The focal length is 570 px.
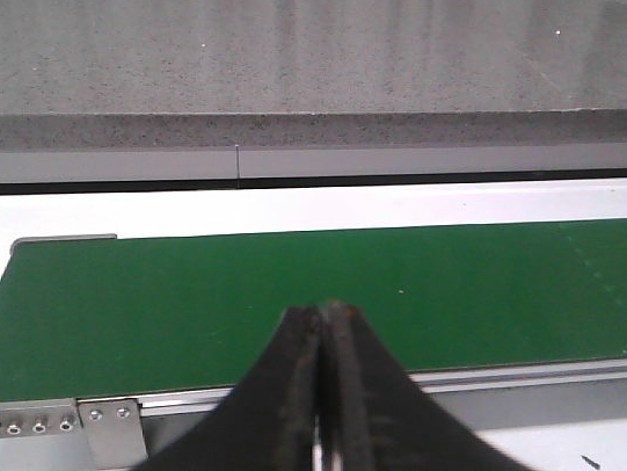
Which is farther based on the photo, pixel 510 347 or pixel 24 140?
pixel 24 140

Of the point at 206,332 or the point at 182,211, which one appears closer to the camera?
the point at 206,332

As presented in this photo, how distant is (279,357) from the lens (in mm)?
95

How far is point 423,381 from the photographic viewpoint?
371 millimetres

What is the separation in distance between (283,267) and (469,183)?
31.8cm

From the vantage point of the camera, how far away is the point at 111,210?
599 mm

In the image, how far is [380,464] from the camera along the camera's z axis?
66 mm

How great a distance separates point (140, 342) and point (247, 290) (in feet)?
0.270

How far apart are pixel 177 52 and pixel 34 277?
15.01 inches

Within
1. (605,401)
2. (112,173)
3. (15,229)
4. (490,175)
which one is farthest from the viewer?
(490,175)

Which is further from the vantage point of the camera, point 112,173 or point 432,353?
point 112,173

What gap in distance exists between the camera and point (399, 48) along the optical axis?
0.746m

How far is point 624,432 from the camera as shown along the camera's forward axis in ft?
1.370

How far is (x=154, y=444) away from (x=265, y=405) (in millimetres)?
351

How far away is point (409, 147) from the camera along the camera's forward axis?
2.064 feet

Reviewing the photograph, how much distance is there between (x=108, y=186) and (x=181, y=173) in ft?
0.267

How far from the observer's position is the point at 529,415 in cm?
42.7

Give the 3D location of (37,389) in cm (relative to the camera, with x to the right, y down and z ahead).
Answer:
(-16.5, 9.1, 34.8)

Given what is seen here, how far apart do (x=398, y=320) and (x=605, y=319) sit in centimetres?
14.7

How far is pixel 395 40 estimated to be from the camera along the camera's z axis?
769mm

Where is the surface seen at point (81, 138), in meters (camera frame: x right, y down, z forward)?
(-0.237, -0.099, 0.584)

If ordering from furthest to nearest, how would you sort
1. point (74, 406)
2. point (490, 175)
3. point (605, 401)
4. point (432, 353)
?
point (490, 175) → point (605, 401) → point (432, 353) → point (74, 406)

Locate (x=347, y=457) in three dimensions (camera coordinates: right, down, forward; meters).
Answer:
(0.004, 0.028, 0.074)
